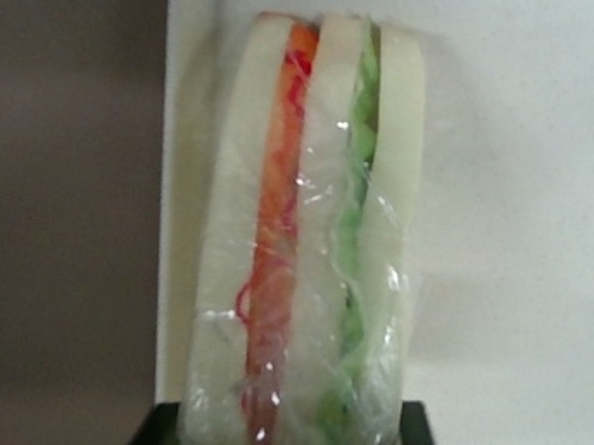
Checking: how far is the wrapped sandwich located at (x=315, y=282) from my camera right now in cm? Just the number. 14.0
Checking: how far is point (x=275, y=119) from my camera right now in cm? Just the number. 15.0
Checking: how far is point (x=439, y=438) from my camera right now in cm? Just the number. 24.9
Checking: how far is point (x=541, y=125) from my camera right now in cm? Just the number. 20.2
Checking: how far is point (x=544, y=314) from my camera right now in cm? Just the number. 22.7
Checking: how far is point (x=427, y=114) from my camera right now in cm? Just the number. 20.5
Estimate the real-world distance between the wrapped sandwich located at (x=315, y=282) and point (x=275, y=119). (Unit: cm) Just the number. 3.8
